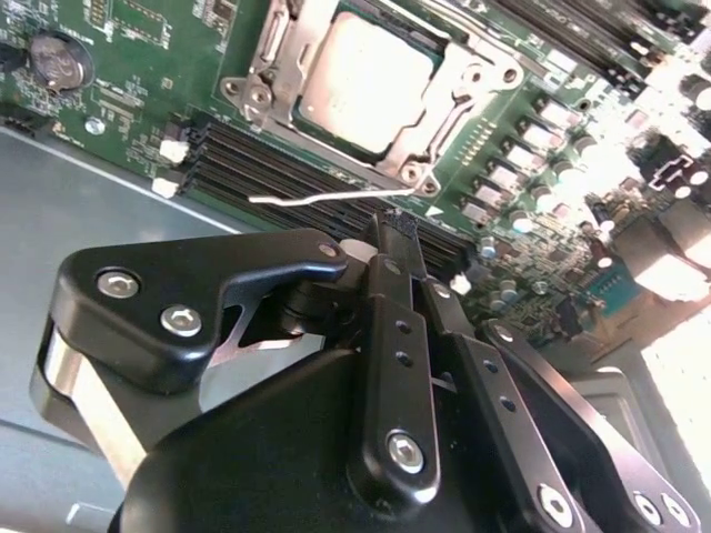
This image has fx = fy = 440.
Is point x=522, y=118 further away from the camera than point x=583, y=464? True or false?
True.

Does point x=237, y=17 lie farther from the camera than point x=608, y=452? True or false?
True.

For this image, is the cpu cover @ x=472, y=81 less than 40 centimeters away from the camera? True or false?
True.

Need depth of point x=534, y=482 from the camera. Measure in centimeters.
7 centimeters.

